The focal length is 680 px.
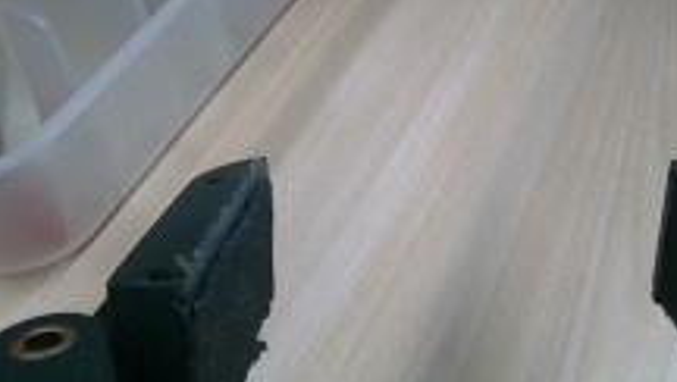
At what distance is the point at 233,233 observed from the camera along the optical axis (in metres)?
0.084

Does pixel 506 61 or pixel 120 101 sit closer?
pixel 120 101

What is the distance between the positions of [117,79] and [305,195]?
61mm

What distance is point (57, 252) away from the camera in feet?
0.559

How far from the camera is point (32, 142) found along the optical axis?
0.450ft

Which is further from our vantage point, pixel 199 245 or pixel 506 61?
pixel 506 61

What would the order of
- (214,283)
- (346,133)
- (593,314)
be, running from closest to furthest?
(214,283)
(593,314)
(346,133)

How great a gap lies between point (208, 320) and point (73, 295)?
11.4cm

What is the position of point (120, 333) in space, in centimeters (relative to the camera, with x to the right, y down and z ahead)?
(-2.2, 1.5, 7.3)

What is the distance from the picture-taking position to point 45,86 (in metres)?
0.144

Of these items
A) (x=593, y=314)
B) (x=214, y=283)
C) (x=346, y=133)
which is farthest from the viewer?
(x=346, y=133)

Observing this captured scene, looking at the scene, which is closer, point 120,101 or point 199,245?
point 199,245

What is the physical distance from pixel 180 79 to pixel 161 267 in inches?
4.53

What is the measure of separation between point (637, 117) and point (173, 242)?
0.174m

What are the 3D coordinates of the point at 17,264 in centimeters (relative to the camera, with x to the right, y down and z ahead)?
(-7.4, 1.7, 16.7)

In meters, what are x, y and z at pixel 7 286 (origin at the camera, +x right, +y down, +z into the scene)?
(-0.081, 0.023, 0.177)

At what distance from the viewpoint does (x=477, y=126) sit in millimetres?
206

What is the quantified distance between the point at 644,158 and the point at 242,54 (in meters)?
0.127

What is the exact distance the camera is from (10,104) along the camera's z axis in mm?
144

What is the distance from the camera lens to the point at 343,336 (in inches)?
6.65

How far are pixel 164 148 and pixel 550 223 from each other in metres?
0.109

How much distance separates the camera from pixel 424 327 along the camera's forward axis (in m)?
0.170

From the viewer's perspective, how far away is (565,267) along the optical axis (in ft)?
0.587
